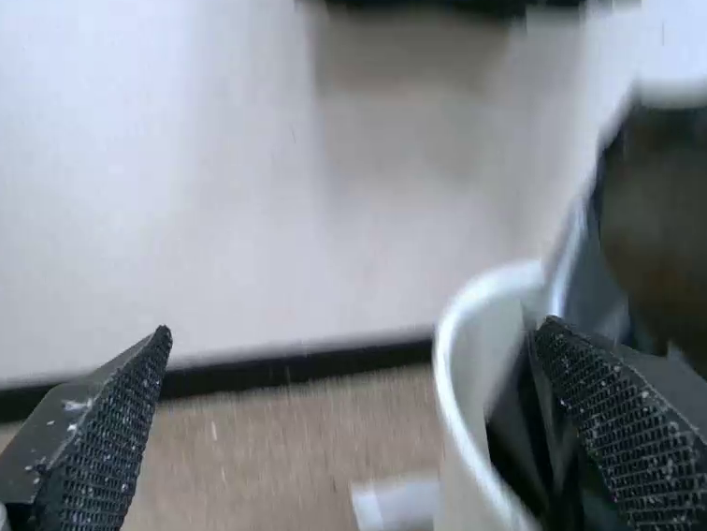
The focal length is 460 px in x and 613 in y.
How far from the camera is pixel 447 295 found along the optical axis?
0.708 meters

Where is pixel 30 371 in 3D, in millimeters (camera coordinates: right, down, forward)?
(-429, 105, 565)

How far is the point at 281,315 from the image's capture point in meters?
0.641

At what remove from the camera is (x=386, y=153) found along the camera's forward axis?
1.974 ft

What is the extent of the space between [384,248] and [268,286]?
0.167 metres

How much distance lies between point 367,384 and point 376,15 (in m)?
0.389

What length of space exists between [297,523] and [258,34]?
0.422 metres

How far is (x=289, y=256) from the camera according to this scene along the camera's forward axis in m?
0.613

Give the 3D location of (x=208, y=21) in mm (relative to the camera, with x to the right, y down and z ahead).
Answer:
(-157, -197, 490)

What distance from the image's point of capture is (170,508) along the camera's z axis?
1.698ft

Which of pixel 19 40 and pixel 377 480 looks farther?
pixel 377 480

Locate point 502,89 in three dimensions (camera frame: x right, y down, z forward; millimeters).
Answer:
(192, -170, 617)

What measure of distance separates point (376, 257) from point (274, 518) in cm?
29.4

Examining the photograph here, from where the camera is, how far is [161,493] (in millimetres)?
531

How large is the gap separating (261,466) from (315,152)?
310 mm

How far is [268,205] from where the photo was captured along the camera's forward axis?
58.1 cm

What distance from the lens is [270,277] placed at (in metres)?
0.616

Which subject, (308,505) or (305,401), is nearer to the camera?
(308,505)

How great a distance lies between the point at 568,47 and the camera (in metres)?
0.622

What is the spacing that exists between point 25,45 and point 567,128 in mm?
669
